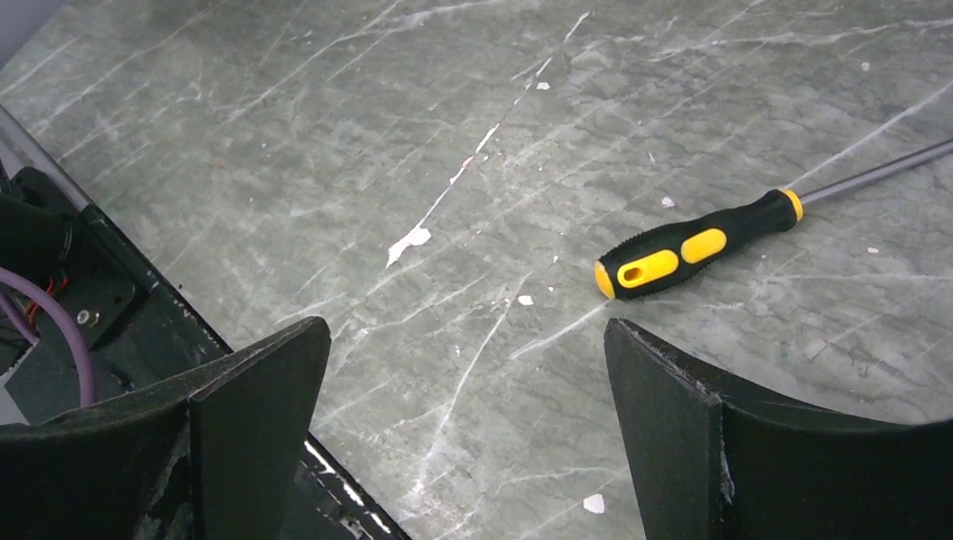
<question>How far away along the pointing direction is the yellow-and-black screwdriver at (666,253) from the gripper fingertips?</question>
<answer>7.2 cm.</answer>
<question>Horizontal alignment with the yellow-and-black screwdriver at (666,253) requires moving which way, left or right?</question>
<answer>Right.</answer>
